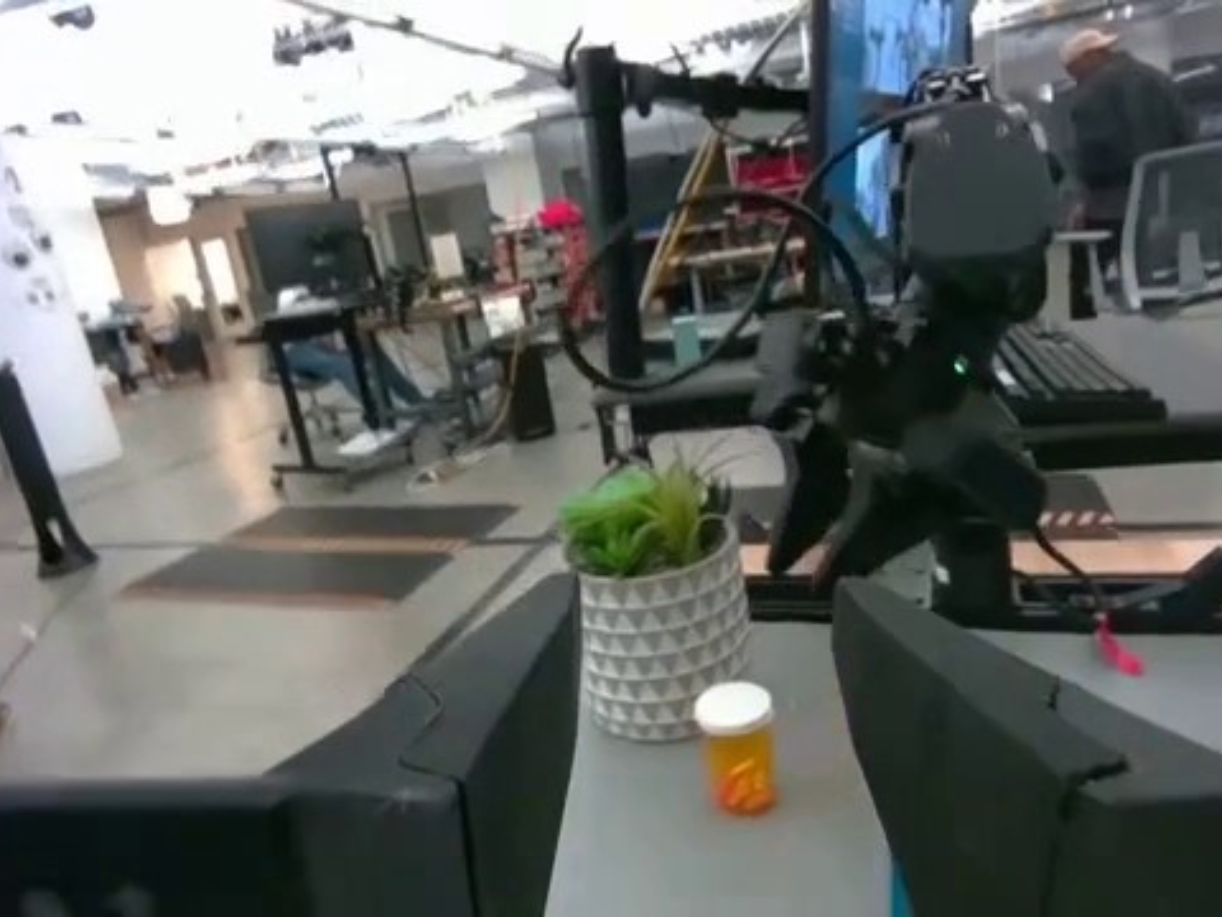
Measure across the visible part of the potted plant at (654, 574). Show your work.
Real size ≈ 18.2 cm
Edge pixels: (640, 468), (677, 738)
Size in the image = √((677 − 640)² + (738 − 468)²) = 273 px
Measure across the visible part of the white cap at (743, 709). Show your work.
Real size ≈ 4.3 cm
Edge pixels: (696, 709), (772, 709)
Size in the image = 772 − 696 = 76 px
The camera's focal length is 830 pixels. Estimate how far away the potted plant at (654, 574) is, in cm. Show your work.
Distance from the camera = focal length × real size / size in the image = 830 × 18.2 / 273 = 55.3 cm
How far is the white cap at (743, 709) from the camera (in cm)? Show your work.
Distance from the camera = focal length × real size / size in the image = 830 × 4.3 / 76 = 47.0 cm
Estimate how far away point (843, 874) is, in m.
0.425
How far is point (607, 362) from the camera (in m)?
1.031
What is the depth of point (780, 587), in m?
0.718
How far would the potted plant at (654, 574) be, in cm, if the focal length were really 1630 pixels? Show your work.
Distance from the camera = focal length × real size / size in the image = 1630 × 18.2 / 273 = 108.7 cm
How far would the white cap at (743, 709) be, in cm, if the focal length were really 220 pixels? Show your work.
Distance from the camera = focal length × real size / size in the image = 220 × 4.3 / 76 = 12.4 cm
